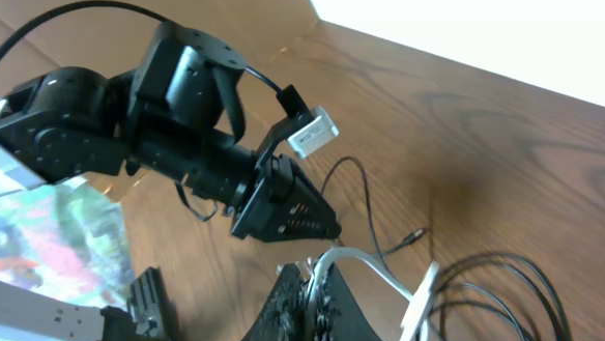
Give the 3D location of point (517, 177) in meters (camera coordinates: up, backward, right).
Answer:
(-0.010, -0.467, 0.303)

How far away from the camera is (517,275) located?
1.325 ft

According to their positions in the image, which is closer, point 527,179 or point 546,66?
point 527,179

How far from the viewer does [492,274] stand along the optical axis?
1.371ft

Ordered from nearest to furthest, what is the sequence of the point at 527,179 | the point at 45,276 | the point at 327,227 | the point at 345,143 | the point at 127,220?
the point at 327,227, the point at 527,179, the point at 345,143, the point at 127,220, the point at 45,276

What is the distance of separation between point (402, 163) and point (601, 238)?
277mm

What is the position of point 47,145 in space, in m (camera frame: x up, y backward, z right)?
(0.017, -0.228, -0.174)

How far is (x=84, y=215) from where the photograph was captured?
973mm

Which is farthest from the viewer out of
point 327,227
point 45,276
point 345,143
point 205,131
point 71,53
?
point 45,276

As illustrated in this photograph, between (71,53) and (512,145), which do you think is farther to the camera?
(71,53)

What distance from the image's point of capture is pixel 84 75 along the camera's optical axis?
25.4 centimetres

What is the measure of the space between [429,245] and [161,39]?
42.0 cm

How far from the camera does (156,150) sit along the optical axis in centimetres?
26.7

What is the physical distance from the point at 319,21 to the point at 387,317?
85.2cm

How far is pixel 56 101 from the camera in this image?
0.230 m

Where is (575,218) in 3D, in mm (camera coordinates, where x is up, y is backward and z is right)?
(-59, -406, 336)

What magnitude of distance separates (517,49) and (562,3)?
4.14 inches

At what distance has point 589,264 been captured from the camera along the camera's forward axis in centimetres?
37.5

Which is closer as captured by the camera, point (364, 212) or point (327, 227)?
point (327, 227)

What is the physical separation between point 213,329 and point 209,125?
1.451 ft

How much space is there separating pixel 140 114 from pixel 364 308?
1.265 ft

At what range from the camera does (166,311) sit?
64.4cm

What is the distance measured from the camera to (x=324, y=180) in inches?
25.35
